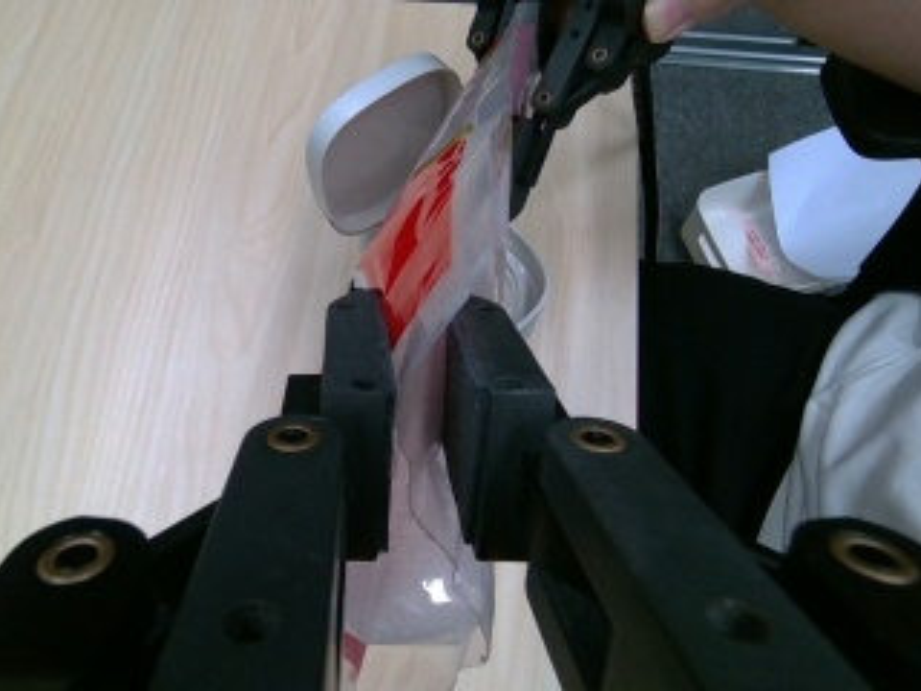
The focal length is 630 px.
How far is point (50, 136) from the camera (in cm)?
47.1
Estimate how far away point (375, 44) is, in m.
0.477
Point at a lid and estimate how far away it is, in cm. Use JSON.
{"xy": [372, 131], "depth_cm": 25.1}
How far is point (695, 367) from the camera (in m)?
0.445
